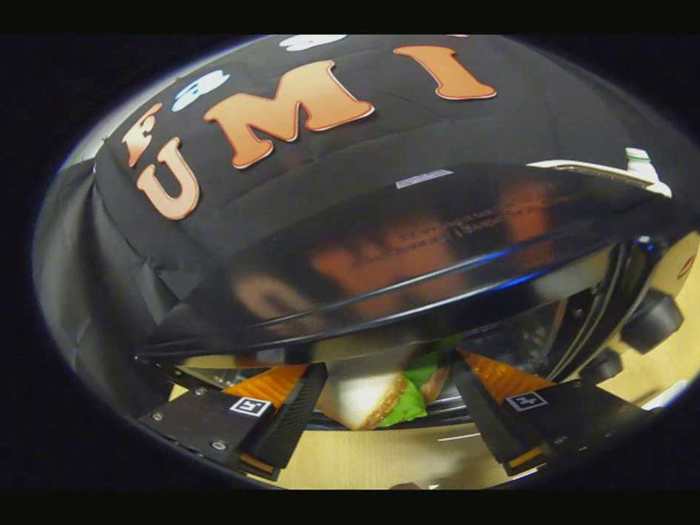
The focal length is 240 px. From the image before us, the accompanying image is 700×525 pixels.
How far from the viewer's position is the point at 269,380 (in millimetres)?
106

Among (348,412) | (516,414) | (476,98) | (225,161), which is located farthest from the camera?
(225,161)

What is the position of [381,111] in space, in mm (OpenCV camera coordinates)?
(45, -312, 357)

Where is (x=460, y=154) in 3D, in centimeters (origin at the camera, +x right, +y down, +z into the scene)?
(20.2, -24.3, 38.9)

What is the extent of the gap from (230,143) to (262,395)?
515 mm

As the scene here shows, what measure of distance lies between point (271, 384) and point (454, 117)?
1.662 feet

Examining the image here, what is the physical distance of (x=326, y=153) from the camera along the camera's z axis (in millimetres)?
415

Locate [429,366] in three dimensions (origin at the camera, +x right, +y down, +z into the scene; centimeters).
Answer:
(5.0, 7.8, 13.9)

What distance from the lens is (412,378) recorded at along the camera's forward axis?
13.9 centimetres

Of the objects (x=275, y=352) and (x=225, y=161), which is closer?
(x=275, y=352)

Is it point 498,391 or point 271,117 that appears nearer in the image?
point 498,391

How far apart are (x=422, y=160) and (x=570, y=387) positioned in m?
0.45

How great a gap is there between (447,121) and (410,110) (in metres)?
0.07

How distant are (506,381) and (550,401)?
2.9cm

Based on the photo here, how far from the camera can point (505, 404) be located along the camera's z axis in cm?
6.2

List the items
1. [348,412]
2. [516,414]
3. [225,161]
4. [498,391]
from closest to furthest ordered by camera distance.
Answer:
[516,414]
[498,391]
[348,412]
[225,161]

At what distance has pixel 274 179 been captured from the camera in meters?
0.45

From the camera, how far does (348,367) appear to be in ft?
0.50

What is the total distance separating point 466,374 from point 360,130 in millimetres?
445

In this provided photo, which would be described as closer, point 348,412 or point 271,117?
point 348,412

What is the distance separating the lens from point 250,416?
0.07 metres

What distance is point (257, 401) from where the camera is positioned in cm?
7.8

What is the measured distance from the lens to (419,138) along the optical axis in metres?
0.38
